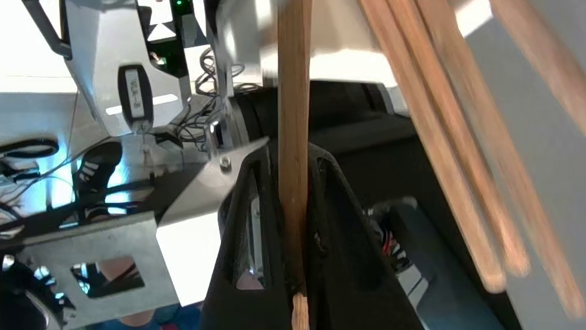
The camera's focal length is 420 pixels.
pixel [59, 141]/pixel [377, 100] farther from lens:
pixel [59, 141]
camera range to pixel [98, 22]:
476 mm
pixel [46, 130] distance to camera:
1056 mm
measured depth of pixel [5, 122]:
970 mm
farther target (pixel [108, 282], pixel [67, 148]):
pixel [67, 148]
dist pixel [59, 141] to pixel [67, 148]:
44 mm
